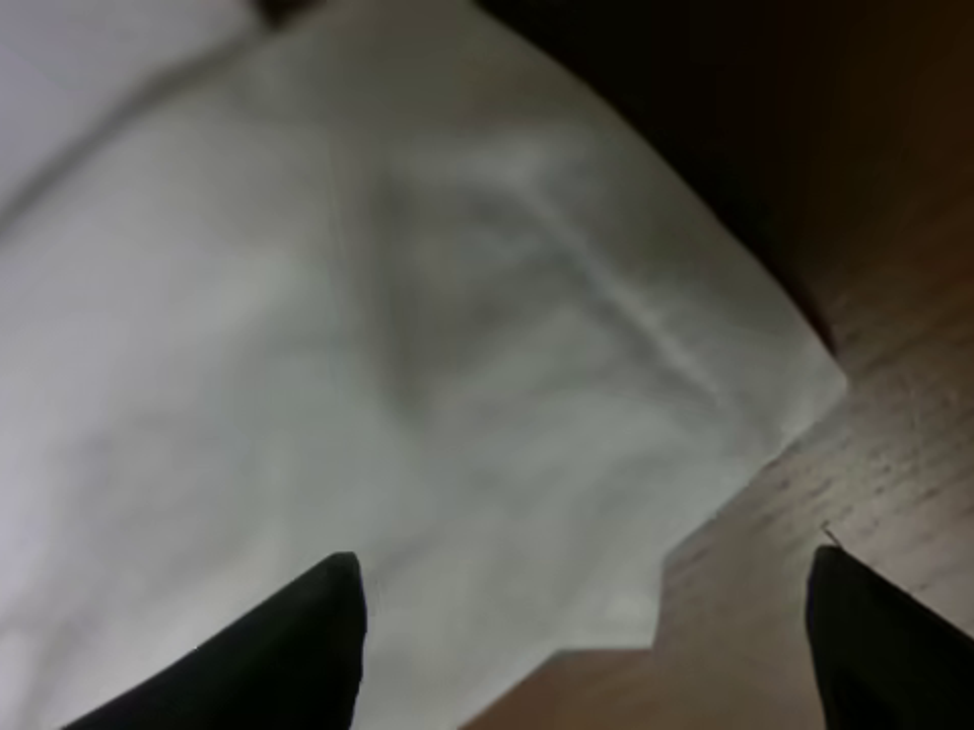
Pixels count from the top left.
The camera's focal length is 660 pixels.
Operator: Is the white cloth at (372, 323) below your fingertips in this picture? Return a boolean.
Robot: False.
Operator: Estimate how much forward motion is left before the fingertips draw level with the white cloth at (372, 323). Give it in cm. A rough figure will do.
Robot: Still 5 cm.
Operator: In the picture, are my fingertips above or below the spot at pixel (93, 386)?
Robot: In the picture, the fingertips are below the spot at pixel (93, 386).
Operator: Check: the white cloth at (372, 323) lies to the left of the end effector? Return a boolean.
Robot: true
